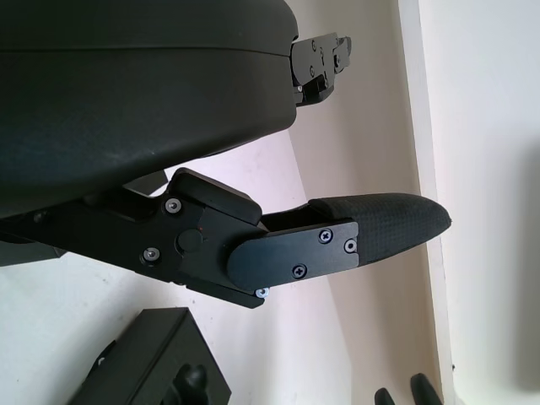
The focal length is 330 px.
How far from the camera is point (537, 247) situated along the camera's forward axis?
496 mm

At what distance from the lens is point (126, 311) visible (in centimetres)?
20.8

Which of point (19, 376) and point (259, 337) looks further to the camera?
point (259, 337)

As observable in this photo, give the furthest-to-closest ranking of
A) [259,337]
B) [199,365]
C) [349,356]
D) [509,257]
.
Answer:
[349,356], [509,257], [259,337], [199,365]

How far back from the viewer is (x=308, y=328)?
0.527m

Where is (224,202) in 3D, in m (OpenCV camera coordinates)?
(-0.011, 0.001, 0.079)

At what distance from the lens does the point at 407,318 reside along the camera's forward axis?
2.156ft

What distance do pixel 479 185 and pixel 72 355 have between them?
517 mm

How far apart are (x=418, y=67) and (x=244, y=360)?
0.395 m

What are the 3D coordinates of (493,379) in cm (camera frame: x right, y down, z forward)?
(45.2, 36.3, 66.3)

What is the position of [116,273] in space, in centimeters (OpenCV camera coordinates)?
(-9.5, 4.6, 20.5)

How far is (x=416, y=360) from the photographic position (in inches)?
28.08

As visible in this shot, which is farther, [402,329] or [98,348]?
[402,329]

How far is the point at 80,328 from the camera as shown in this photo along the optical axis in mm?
179

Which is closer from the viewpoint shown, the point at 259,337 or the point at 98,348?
the point at 98,348

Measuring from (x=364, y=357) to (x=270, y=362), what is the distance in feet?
1.549

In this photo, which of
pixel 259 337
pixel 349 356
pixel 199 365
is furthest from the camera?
pixel 349 356

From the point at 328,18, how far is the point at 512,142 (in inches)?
11.48

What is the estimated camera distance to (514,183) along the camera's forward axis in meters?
0.459

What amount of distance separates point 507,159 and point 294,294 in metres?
0.349

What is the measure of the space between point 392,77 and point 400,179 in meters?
0.152

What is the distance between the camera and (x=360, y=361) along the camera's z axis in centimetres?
77.8

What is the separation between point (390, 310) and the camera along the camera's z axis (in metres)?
0.661
